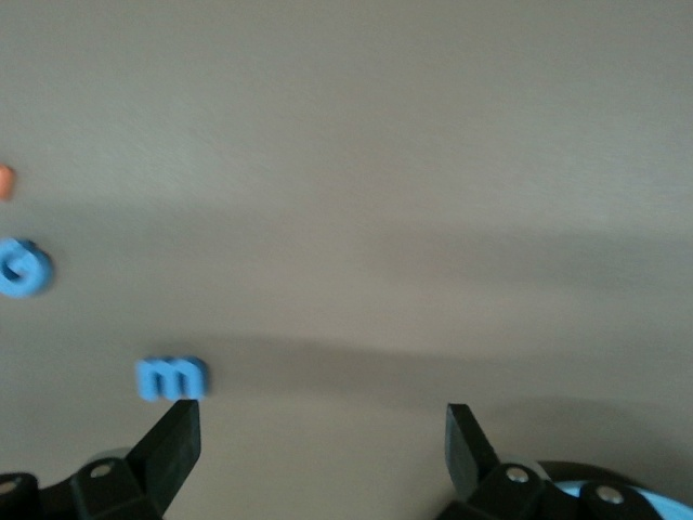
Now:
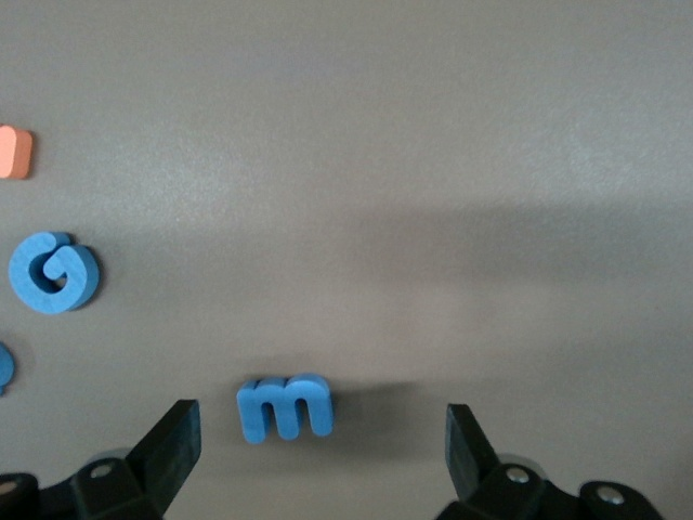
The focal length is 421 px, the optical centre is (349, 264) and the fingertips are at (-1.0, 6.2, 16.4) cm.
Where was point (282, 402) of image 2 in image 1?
[168, 374]
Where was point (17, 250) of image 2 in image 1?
out of view
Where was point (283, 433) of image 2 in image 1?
[167, 396]
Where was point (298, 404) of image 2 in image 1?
[179, 377]
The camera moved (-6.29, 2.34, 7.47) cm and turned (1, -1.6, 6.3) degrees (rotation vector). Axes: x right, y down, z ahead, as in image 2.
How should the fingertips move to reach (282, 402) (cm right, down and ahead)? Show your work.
Same point in image 1: (168, 374)
Lens distortion: small
With the camera's turn undone = (168, 374) rotated by (-1, 1.6, -6.3) degrees = (194, 399)
Shift in x = 194 - 282 = -88 px
Pixels from centre = 194 - 349 = -155 px
Depth = (focal length * move right - pixels from centre * move ahead) / shift = (421 * (-6.29) - (-155) * 7.47) / (-88) = (-2648.09 - (-1157.85)) / (-88) = -1490.24 / (-88) = 16.9 cm
Right of the camera = (x - centre x) * depth / focal length = (282 - 349) * 16.9 / 421 = -2.7 cm
Down from the camera = (y - centre y) * depth / focal length = (402 - 264) * 16.9 / 421 = 5.5 cm
From the fingertips = (right, down, depth) - fingertips = (-2.7, 5.5, 16.9) - (-1.0, 6.2, 16.4) = (-1.7, -0.7, 0.5) cm
Would closing now pinch that exact spot? maybe
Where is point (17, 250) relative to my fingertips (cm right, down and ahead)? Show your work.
Same point in image 1: out of view, so can't triangulate
Depth by eye ≈ 16.4 cm
Right of the camera ≈ -13.1 cm
Down from the camera ≈ -0.5 cm
From the fingertips = (right, down, depth) - fingertips = (-13.1, -0.5, 16.4) - (-1.0, 6.2, 16.4) = (-12.1, -6.7, 0.0) cm
Would closing now pinch that exact spot? no
